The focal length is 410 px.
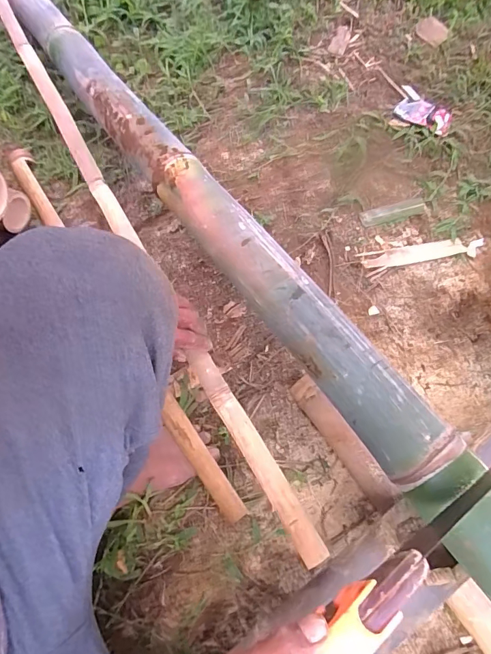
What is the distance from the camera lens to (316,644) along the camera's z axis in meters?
0.256

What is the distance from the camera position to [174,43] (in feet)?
3.399

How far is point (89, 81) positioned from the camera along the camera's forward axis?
741mm

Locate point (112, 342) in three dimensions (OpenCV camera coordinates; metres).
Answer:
(-0.082, 0.009, 0.251)

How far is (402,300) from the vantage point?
74.1cm

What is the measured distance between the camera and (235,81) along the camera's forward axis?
1007mm

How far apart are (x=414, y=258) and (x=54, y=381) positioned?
2.331 ft

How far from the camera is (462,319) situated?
0.731m

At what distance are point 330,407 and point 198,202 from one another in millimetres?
344

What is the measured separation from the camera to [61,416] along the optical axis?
0.849 ft

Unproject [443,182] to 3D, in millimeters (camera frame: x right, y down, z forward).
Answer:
(418, -304, 863)

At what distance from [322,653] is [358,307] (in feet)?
1.824

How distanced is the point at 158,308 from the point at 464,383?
59.1cm

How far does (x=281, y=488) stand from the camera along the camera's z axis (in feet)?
1.531

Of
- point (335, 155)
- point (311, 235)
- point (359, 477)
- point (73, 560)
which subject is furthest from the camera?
point (335, 155)

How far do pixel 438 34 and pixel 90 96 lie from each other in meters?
0.964

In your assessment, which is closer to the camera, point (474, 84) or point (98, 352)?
point (98, 352)

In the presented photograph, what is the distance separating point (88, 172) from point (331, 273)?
455mm

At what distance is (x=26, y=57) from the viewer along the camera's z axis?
852 mm

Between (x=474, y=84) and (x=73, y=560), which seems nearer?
(x=73, y=560)

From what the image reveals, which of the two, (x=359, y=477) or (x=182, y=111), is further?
(x=182, y=111)

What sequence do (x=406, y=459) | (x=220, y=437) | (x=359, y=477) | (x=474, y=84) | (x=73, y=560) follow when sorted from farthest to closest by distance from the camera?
(x=474, y=84)
(x=220, y=437)
(x=359, y=477)
(x=406, y=459)
(x=73, y=560)

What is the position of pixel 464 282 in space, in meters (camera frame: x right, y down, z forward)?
(0.410, -0.084, 0.767)
